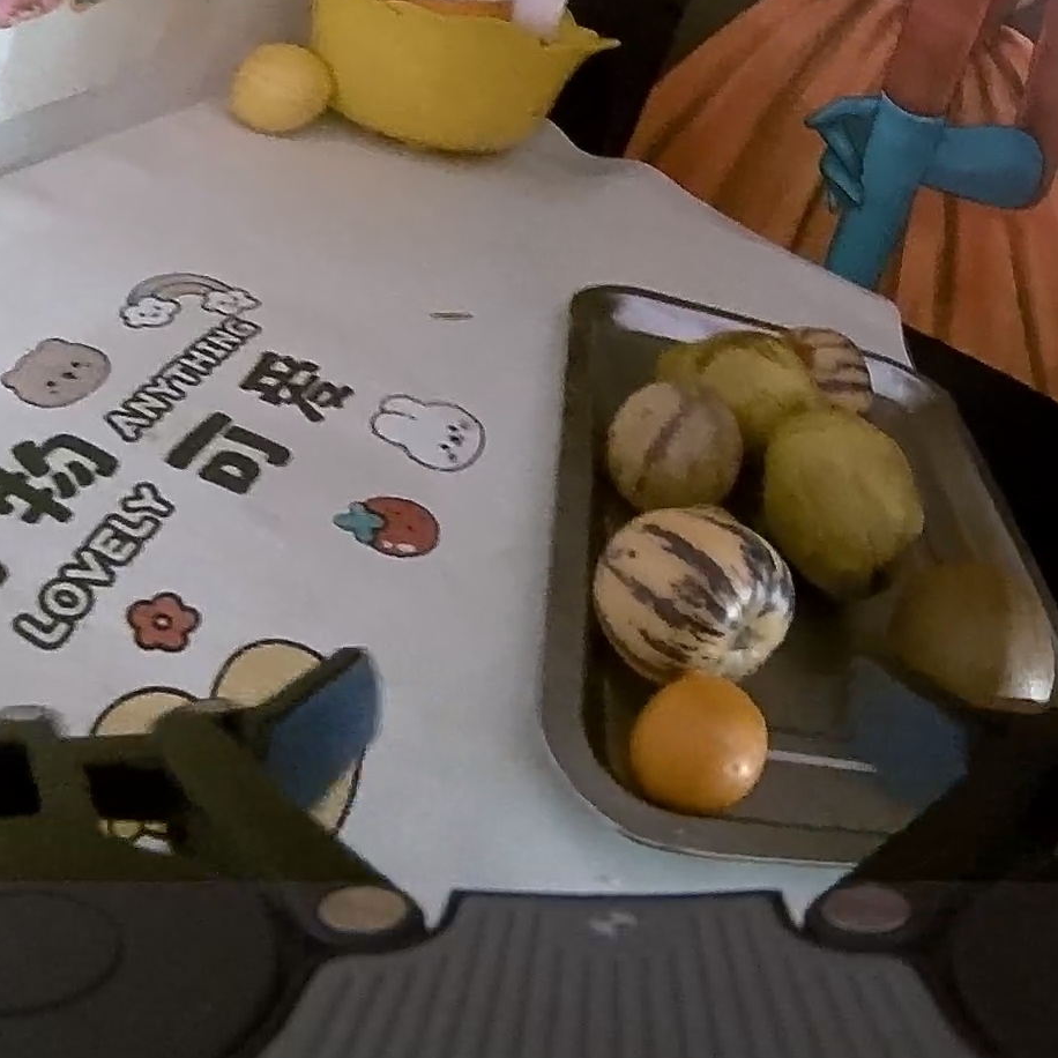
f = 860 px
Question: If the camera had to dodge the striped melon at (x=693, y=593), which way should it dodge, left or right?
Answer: Left.

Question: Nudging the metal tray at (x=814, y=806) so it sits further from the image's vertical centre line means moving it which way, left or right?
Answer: Right.

